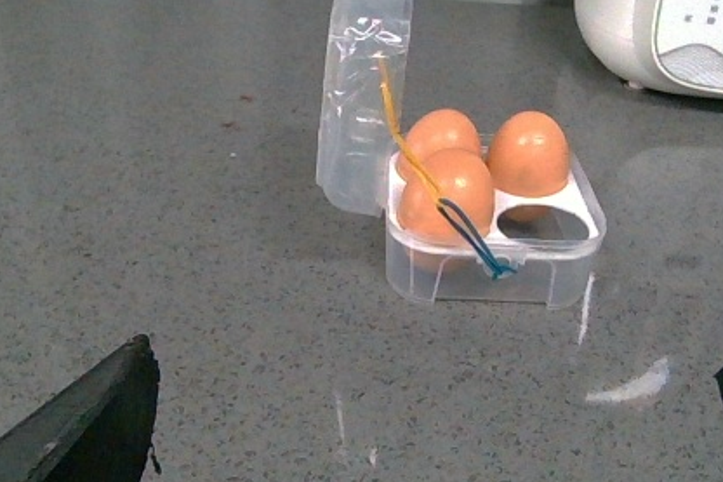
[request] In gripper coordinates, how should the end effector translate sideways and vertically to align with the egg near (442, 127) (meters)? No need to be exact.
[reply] right 0.02 meters; down 0.06 meters
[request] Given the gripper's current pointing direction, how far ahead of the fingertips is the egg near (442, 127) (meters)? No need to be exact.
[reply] 0.24 meters
